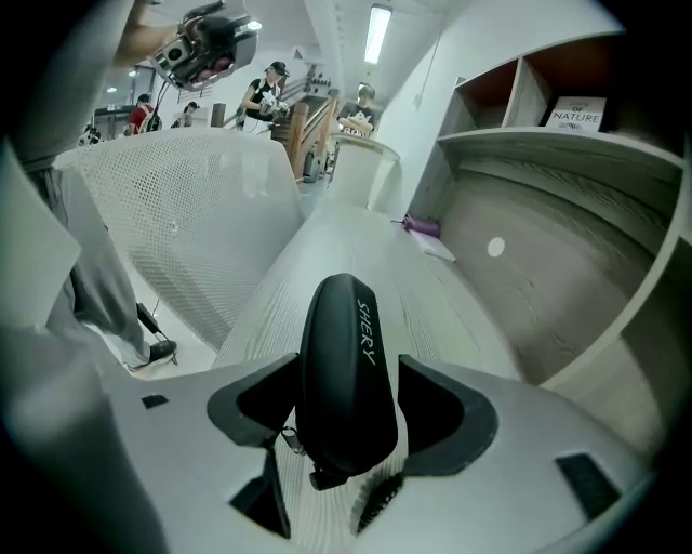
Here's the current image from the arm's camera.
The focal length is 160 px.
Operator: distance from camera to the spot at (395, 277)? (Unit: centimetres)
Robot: about 29.4 cm
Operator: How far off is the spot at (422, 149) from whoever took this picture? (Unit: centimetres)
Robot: about 80.0 cm
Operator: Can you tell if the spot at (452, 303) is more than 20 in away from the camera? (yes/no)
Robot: no
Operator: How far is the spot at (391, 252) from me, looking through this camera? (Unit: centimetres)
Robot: about 37.8 cm
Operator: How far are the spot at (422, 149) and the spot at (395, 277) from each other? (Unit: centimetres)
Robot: about 100.2 cm
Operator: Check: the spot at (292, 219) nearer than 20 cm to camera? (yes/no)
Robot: no
